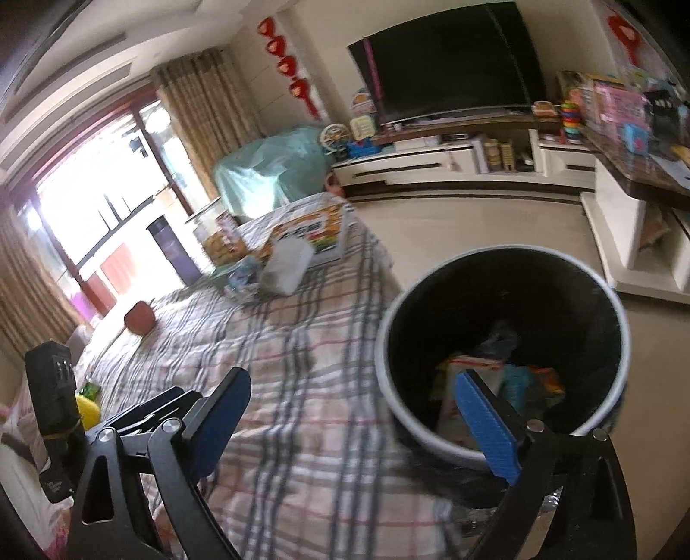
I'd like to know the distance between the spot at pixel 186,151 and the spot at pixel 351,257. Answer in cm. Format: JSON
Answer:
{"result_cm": 255.2}
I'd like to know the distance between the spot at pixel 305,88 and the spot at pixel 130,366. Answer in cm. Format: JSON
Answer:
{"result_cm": 236.1}
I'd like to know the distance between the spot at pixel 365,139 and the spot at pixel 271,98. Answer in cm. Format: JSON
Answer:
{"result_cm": 133.4}
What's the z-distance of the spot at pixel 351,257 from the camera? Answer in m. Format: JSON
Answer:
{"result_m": 0.367}
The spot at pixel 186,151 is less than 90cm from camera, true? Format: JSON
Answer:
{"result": false}
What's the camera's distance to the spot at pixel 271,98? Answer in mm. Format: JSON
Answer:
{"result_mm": 2095}
